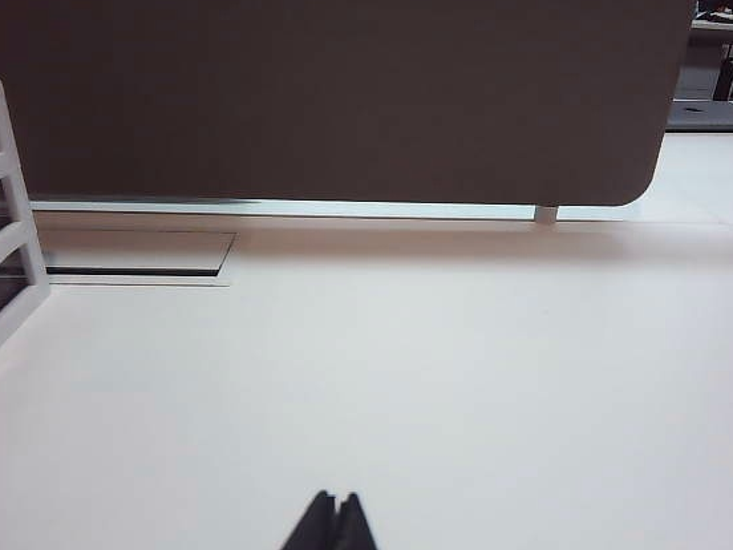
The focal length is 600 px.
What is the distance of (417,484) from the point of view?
307 mm

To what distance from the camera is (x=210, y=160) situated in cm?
58.2

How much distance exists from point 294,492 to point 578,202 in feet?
1.455

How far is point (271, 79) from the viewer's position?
54.1cm

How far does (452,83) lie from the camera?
0.545 meters

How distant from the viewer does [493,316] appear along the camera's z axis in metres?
0.459

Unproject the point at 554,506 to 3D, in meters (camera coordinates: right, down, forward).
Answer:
(0.093, 0.115, 0.294)

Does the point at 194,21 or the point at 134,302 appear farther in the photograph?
the point at 194,21

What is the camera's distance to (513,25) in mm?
519

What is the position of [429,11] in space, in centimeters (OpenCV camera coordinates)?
(5.3, -22.2, 51.1)

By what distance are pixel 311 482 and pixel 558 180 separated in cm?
41.8

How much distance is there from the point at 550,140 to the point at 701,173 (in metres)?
0.369

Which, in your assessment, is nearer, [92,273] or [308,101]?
[92,273]

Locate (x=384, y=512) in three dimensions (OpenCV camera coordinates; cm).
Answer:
(0.9, 11.5, 29.1)

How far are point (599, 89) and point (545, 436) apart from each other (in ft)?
1.168

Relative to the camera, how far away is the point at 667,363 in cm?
40.6

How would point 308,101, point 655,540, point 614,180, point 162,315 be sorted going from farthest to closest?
point 614,180 → point 308,101 → point 162,315 → point 655,540

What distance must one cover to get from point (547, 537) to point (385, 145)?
39.3 centimetres

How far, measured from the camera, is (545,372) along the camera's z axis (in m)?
0.395

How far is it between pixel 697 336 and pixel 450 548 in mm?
276

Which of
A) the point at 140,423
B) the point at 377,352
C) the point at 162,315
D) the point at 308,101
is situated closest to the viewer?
the point at 140,423

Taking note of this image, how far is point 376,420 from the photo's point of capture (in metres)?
0.351

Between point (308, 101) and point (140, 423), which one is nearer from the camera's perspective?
point (140, 423)
